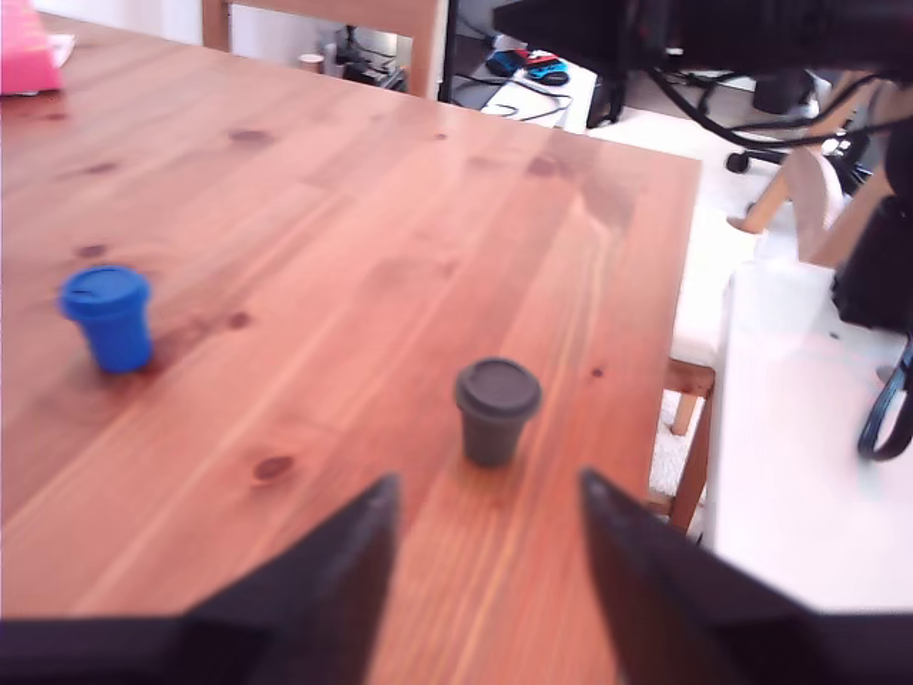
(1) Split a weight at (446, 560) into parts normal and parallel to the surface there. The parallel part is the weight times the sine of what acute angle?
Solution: about 0 degrees
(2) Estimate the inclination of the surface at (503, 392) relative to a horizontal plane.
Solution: about 2 degrees
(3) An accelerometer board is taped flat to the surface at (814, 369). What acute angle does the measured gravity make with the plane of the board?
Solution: about 84 degrees
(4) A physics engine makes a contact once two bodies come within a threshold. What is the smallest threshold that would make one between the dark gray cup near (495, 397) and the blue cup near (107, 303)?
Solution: about 5.6 inches
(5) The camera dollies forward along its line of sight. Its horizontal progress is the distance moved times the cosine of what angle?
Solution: about 40 degrees
